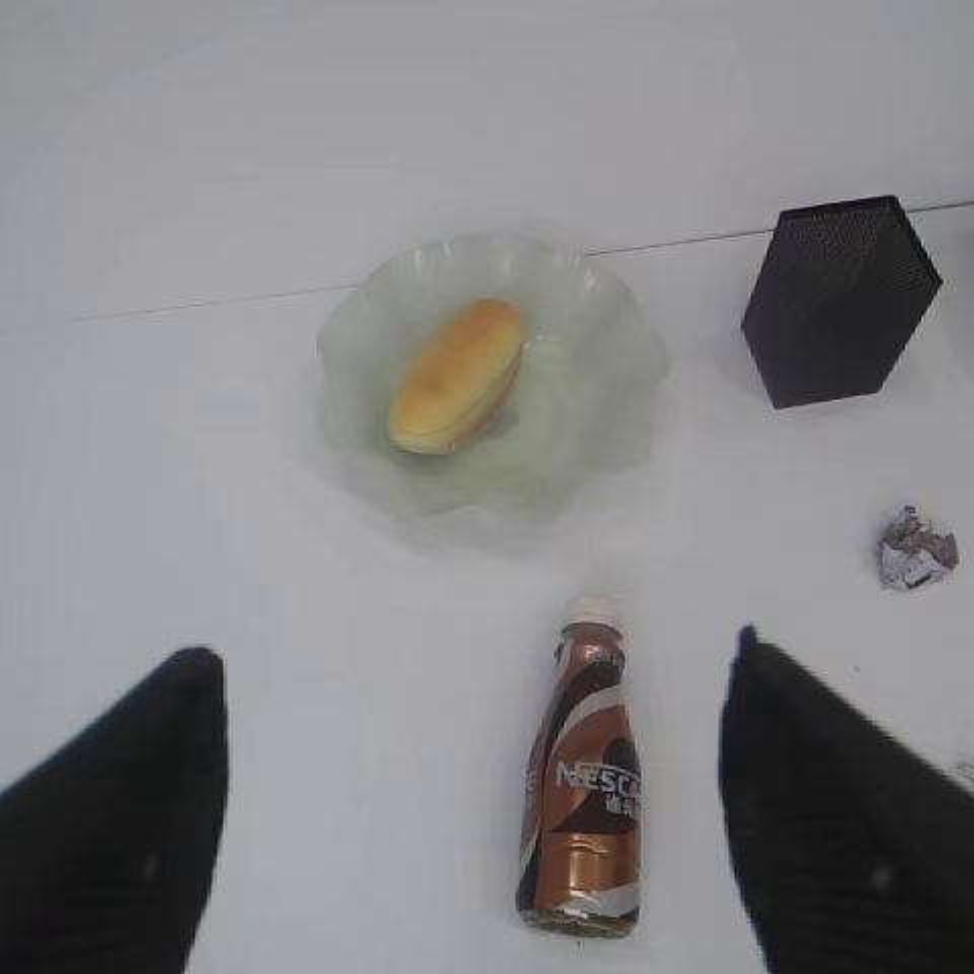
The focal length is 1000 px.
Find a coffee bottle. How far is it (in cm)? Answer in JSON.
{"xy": [579, 883], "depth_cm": 45.7}
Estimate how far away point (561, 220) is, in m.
0.743
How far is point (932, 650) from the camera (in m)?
0.569
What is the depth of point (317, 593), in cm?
59.4
